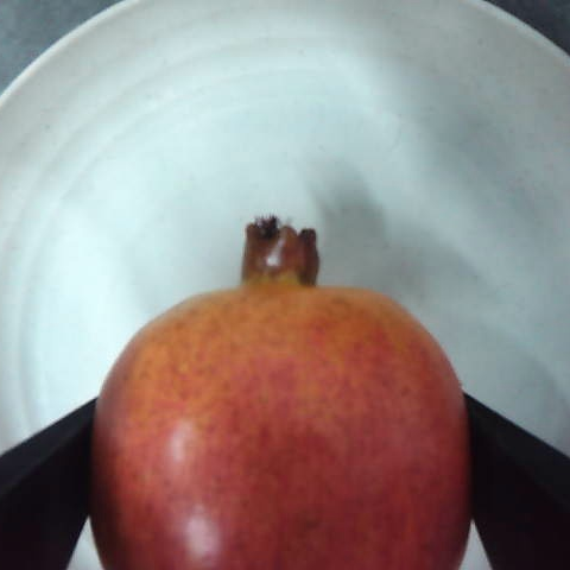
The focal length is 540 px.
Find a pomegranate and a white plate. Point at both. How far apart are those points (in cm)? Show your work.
Pomegranate: pixel (280, 439), depth ≈ 8.2 cm
White plate: pixel (65, 238), depth ≈ 15.9 cm
Difference across the image ≈ 7.3 cm
Depth difference = 15.9 - 8.2 = 7.7 cm
Straight-line distance = sqrt(difference across the image^2 + depth difference^2) = sqrt(7.3^2 + 7.7^2) = 10.6 cm
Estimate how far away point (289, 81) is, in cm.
15.6
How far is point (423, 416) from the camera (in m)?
0.090
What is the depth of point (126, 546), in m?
0.085
